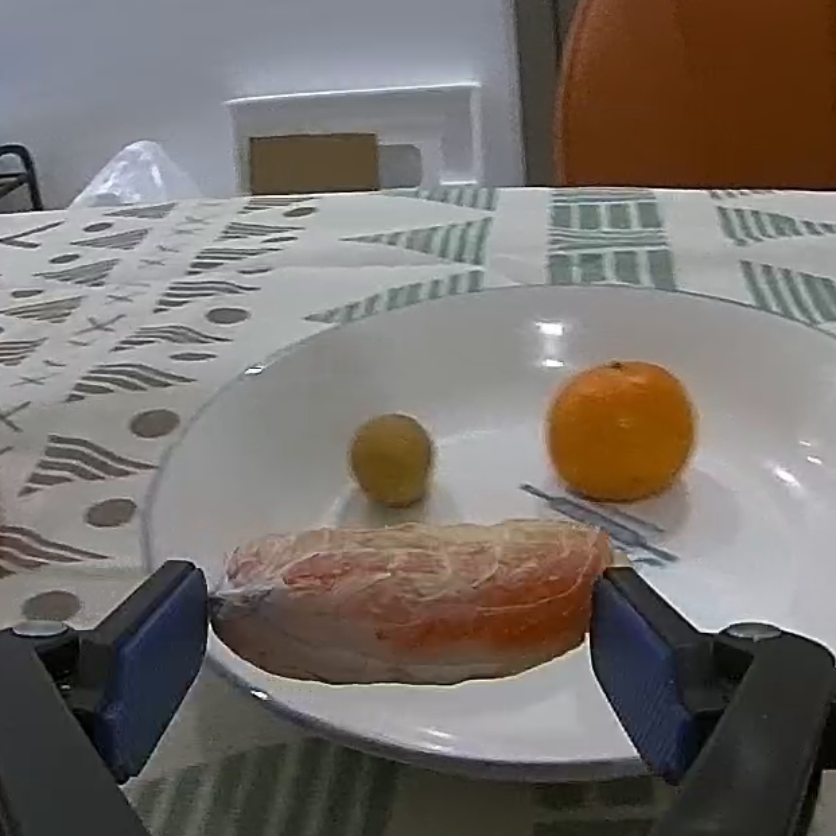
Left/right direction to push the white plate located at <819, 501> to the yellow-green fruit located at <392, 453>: left.
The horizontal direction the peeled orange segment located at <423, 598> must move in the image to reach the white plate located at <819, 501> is right.
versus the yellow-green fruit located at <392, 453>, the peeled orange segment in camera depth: closer
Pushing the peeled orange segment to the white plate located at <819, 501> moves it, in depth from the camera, farther
